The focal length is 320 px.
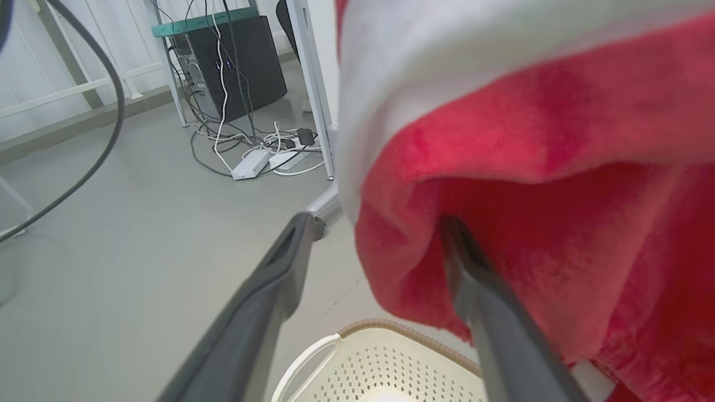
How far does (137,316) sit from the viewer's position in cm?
72.9

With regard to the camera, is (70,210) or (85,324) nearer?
(85,324)

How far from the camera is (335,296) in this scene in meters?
0.68

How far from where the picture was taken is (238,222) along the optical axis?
980 millimetres

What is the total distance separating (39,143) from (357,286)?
2160mm

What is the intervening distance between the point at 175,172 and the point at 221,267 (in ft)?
2.32

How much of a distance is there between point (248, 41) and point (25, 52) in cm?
97.2

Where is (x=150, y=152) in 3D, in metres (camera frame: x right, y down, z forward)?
(-0.982, -0.233, 1.586)

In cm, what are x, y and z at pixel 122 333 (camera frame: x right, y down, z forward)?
(-50.1, 28.3, 69.6)

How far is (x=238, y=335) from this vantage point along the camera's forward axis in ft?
0.21

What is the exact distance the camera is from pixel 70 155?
172.0cm

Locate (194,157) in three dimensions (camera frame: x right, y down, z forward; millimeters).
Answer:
(-706, -186, 1441)

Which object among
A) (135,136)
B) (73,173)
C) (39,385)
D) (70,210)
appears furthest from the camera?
(135,136)

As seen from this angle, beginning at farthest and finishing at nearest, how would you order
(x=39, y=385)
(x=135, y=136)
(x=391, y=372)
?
(x=135, y=136) → (x=39, y=385) → (x=391, y=372)

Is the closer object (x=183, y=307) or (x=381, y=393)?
(x=381, y=393)

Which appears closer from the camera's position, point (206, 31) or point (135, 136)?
point (206, 31)

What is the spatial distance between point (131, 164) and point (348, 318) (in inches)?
54.23

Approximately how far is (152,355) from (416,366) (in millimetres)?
529

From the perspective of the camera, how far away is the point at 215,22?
1491 millimetres

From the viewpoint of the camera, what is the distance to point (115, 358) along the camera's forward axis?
0.64 m

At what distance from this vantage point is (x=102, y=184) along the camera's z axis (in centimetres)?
135.7

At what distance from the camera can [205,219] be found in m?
1.02

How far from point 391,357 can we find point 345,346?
6.9cm
